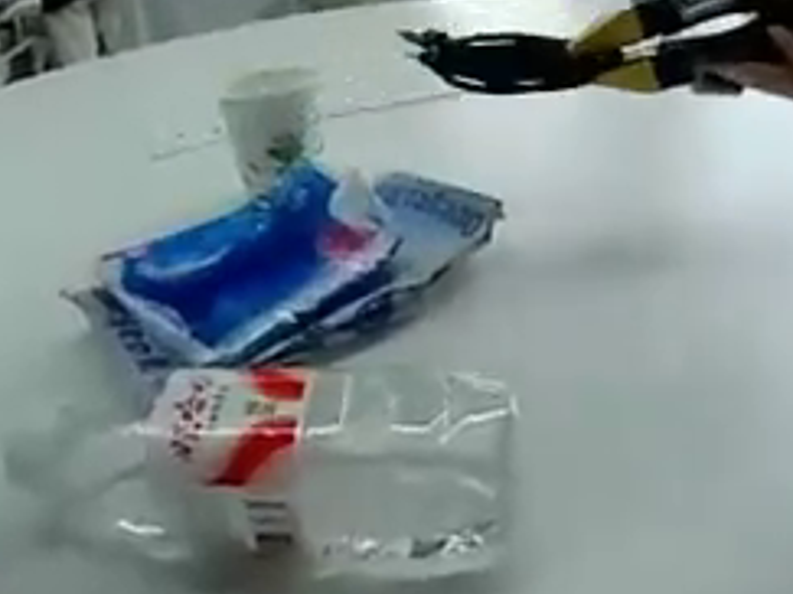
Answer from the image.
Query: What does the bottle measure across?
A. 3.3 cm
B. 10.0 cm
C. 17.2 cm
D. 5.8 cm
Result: D.
